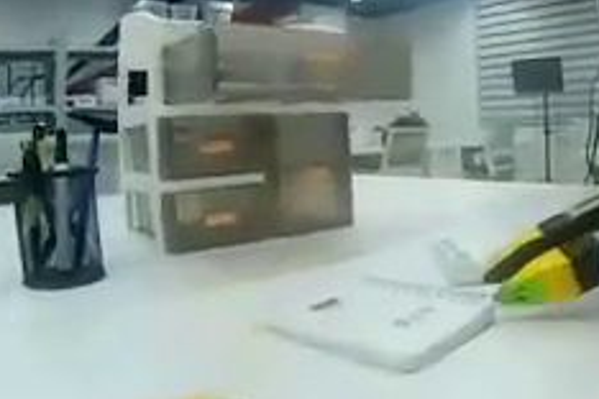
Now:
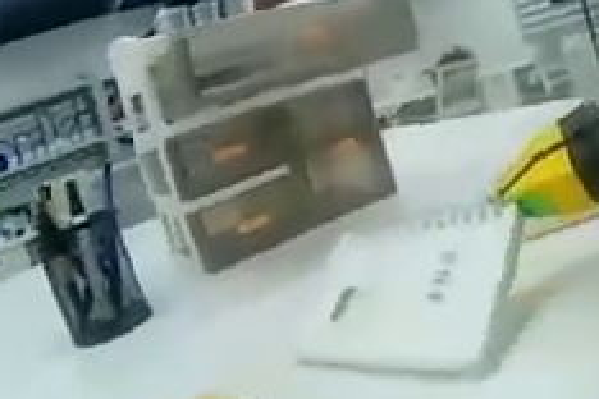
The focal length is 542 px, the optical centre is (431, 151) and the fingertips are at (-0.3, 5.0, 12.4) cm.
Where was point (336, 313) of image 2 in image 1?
[302, 321]
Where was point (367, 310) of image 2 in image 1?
[333, 325]
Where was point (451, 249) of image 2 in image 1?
[419, 292]
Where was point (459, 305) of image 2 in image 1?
[423, 337]
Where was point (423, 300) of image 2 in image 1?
[389, 327]
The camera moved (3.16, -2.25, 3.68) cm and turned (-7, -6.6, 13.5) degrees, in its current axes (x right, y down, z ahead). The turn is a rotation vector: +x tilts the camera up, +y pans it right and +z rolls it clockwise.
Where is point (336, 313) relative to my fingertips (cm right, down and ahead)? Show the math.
Same point in image 1: (302, 321)
Lens distortion: small
With the camera's turn undone = (302, 321) rotated by (7, 6.6, -13.5) degrees = (402, 266)
Shift in x = 402 − 336 = 66 px
Pixels from centre = 402 − 431 = -29 px
Depth = (focal length × move right − pixels from centre × move ahead) / shift = (542 × 3.16 − (-29) × 3.68) / 66 = (1712.72 − (-106.72)) / 66 = 1819.44 / 66 = 27.6 cm
Right of the camera ≈ -5.0 cm
Down from the camera ≈ 8.6 cm
Offset = (right, down, depth) − fingertips = (-5.0, 8.6, 27.6) − (-0.3, 5.0, 12.4) = (-4.7, 3.6, 15.2) cm
Between the fingers? no
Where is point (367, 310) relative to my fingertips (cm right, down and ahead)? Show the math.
Same point in image 1: (333, 325)
Lens distortion: small
With the camera's turn undone = (333, 325) rotated by (7, 6.6, -13.5) degrees = (432, 264)
Shift in x = 432 − 367 = 65 px
Pixels from centre = 432 − 431 = 1 px
Depth = (focal length × move right − pixels from centre × move ahead) / shift = (542 × 3.16 − 1 × 3.68) / 65 = (1712.72 − 3.68) / 65 = 1709.04 / 65 = 26.3 cm
Right of the camera ≈ -3.2 cm
Down from the camera ≈ 8.0 cm
Offset = (right, down, depth) − fingertips = (-3.2, 8.0, 26.3) − (-0.3, 5.0, 12.4) = (-2.9, 3.0, 13.9) cm
Between the fingers? no
